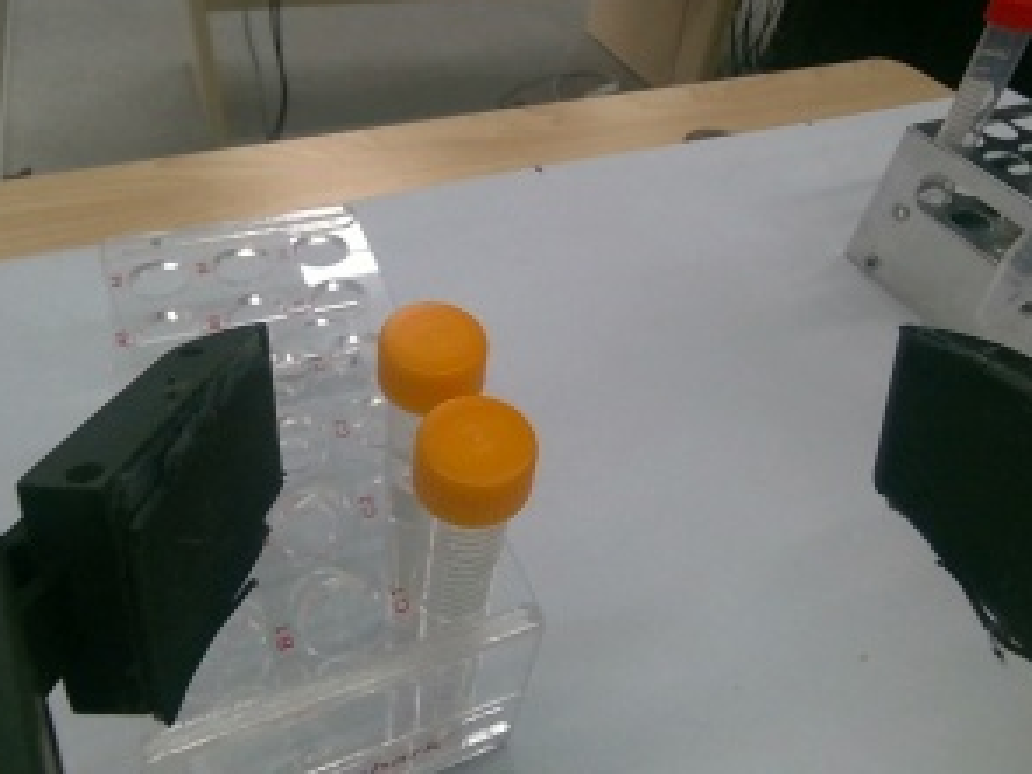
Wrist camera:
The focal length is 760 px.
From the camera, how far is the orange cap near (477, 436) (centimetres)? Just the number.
12.7
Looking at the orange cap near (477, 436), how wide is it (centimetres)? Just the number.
2.0
